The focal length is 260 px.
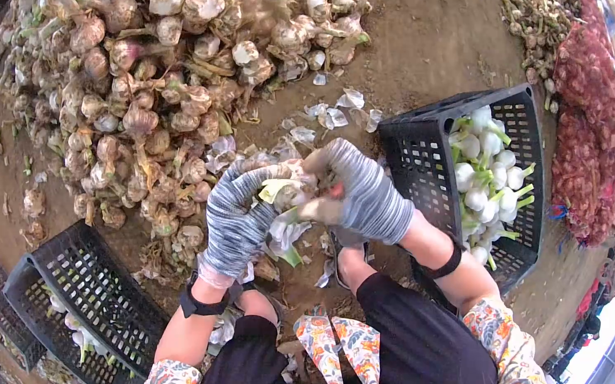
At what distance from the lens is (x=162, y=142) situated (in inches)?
15.62

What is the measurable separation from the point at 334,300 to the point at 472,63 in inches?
29.80

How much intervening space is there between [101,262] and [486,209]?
867 mm

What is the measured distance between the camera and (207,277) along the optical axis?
0.257m

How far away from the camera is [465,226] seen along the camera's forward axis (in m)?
0.466

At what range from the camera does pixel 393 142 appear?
496 millimetres

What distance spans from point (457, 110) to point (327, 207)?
246mm

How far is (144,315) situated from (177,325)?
33.6cm

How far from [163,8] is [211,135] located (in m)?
0.246

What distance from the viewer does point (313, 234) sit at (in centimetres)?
56.7

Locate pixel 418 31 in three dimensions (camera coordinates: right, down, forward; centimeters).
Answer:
(29.5, -40.0, 51.0)

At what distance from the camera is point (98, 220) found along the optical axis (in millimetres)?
463

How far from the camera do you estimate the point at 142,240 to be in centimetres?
50.6

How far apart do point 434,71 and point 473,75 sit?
14.8 cm

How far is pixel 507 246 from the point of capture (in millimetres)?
522

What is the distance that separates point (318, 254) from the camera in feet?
1.903

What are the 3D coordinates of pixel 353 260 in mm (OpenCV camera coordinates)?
(94, 138, 494)

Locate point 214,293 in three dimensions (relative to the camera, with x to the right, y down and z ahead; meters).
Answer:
(-0.104, 0.119, 0.263)
